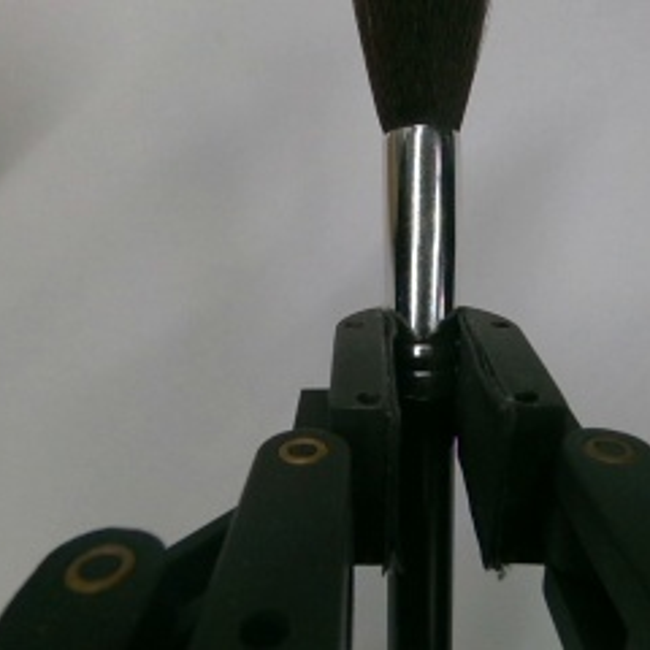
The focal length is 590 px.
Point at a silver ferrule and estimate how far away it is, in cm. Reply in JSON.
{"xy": [421, 144], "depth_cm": 8.6}
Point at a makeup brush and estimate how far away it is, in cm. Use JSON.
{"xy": [421, 33], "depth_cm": 8.5}
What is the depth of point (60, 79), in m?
0.195
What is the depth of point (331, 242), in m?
0.179
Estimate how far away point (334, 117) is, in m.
0.189
